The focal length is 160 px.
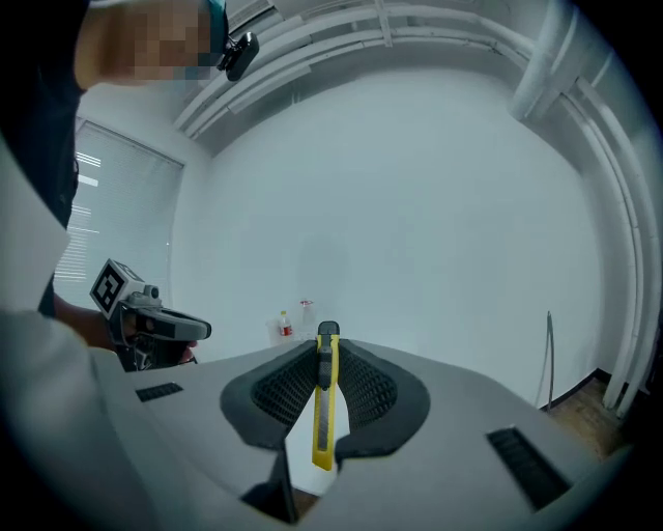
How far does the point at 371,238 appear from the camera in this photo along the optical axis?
764 mm

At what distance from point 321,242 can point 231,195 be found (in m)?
0.975

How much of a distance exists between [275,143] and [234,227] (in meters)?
0.758

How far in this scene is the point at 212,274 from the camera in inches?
43.99

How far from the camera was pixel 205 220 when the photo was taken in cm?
124.2

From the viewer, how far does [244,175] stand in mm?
1121

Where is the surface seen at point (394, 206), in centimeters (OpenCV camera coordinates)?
(31.7, -28.3, 73.7)

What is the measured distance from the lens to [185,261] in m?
1.120

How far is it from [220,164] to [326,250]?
1.598 m

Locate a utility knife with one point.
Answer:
(324, 407)

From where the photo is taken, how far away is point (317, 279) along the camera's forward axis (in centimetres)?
83.2

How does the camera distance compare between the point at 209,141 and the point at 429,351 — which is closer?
the point at 429,351

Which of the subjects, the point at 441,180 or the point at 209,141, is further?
the point at 209,141

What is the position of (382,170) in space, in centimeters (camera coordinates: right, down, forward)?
(28.2, -50.8, 76.7)

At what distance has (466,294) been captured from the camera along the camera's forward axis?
0.598 meters

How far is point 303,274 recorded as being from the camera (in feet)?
2.820

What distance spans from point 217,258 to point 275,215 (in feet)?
2.153

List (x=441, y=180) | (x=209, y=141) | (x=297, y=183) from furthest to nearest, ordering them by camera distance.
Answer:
(x=209, y=141)
(x=297, y=183)
(x=441, y=180)
